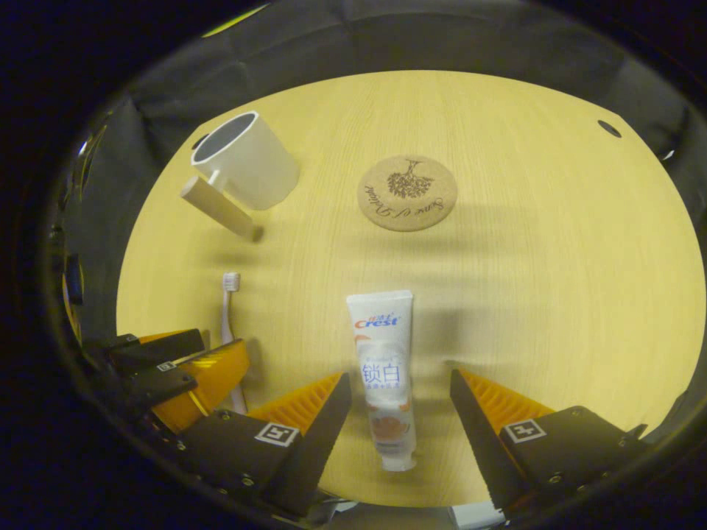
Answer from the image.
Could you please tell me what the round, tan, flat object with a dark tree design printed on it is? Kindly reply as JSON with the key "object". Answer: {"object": "cork coaster"}
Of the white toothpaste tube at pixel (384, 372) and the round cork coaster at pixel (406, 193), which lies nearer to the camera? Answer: It's the white toothpaste tube.
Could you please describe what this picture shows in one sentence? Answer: A gripper with orange and black fingers is over a pale wood table holding a white mug with a wooden handle, a round cork coaster, a toothbrush and a tube of Crest toothpaste.
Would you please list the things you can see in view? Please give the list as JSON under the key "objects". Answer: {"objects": ["mug", "coaster", "toothbrush", "toothpaste tube", "table", "gripper fingers"]}
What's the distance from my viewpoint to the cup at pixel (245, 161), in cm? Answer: The depth is 17.6cm.
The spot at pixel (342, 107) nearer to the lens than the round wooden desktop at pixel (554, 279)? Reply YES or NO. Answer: NO
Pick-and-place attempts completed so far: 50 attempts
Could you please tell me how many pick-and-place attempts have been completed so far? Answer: So far, 50 attempts have been completed.
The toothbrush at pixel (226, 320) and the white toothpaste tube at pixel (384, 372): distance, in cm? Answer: Roughly 17.4cm.
